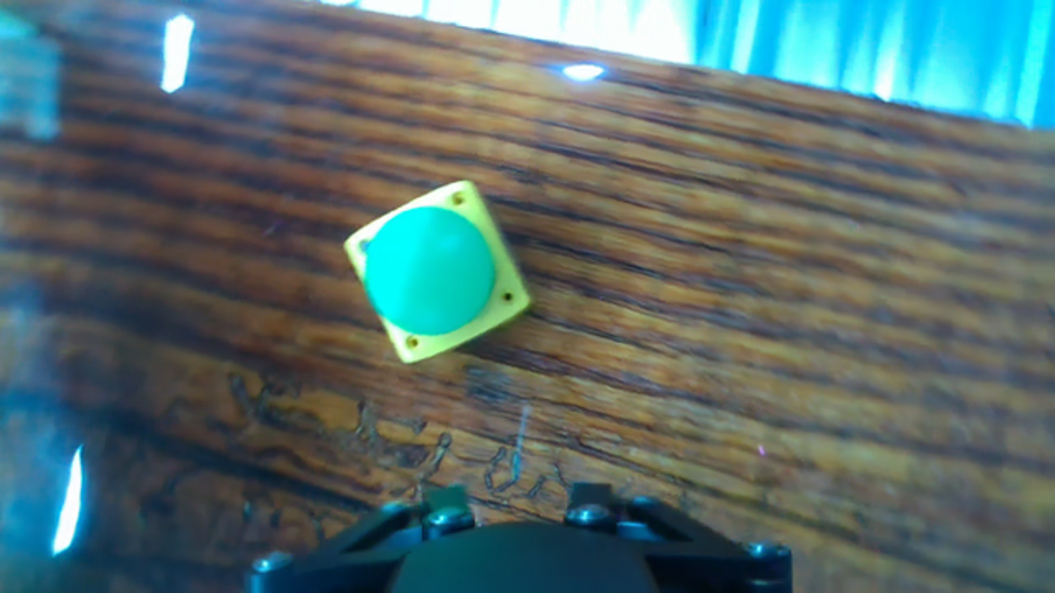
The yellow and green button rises 95 millimetres from the table.
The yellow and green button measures 71 millimetres across.
